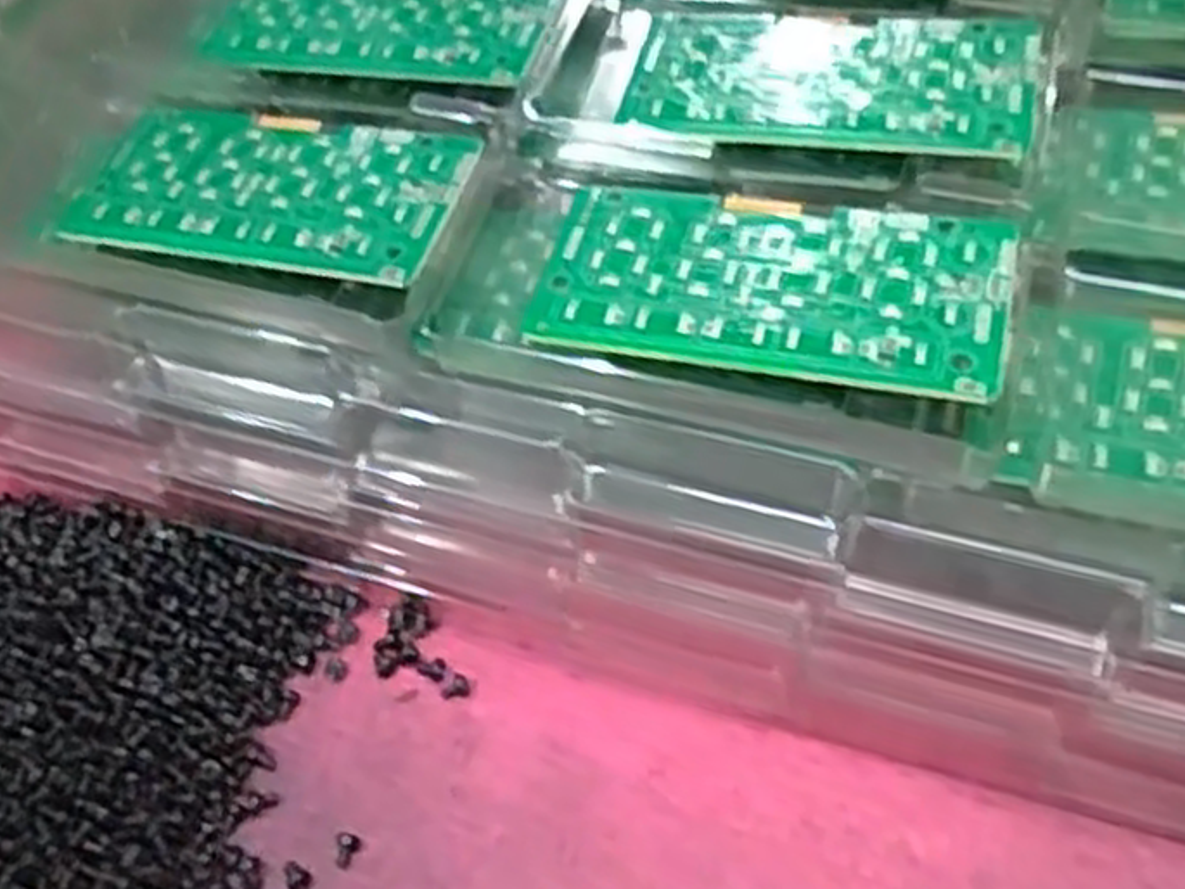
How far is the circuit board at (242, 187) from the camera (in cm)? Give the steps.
Endpoints: (102, 166), (447, 218)
Real span ≈ 8.2 cm
Span in the image = sqrt((447 - 102)^2 + (218 - 166)^2) = 349 px
Focal length ≈ 1280 px
Distance = focal length * real span / span in the image = 1280 * 8.2 / 349 = 30.1 cm
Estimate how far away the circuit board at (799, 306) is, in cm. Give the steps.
Endpoints: (547, 253), (1011, 315)
Real span ≈ 9.9 cm
Span in the image = sqrt((1011 - 547)^2 + (315 - 253)^2) = 468 px
Distance = focal length * real span / span in the image = 1280 * 9.9 / 468 = 27.1 cm
